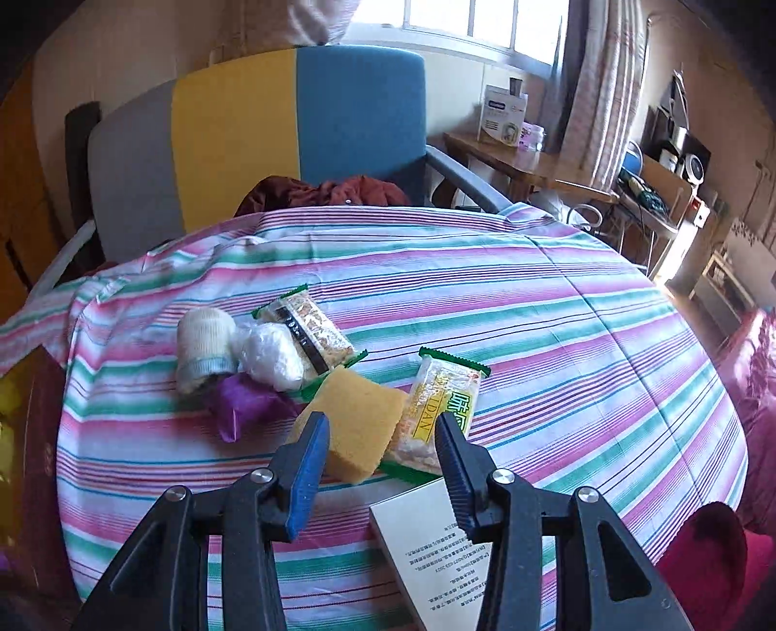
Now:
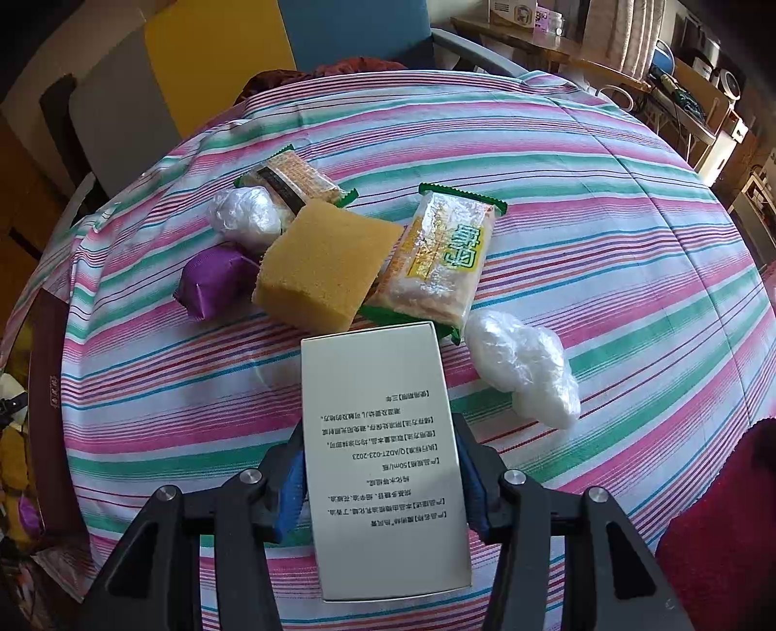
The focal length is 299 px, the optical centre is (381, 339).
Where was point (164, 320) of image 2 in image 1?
[181, 433]
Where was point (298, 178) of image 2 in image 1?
[315, 329]
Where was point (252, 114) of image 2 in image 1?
[266, 232]
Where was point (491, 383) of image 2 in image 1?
hidden
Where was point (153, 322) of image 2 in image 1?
[169, 431]
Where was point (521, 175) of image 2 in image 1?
[502, 332]
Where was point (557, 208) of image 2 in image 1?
[530, 363]
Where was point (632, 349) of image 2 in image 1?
[586, 476]
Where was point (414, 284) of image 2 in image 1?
[418, 445]
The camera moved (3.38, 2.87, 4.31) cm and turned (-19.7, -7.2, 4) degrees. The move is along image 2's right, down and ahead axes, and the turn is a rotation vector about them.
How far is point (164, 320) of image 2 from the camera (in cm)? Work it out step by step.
Same point in image 1: (181, 433)
Lens distortion: too large to triangulate
Depth ≈ 18.3 cm
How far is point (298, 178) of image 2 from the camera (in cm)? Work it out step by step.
Same point in image 1: (315, 329)
Lens distortion: too large to triangulate
Depth ≈ 18.9 cm
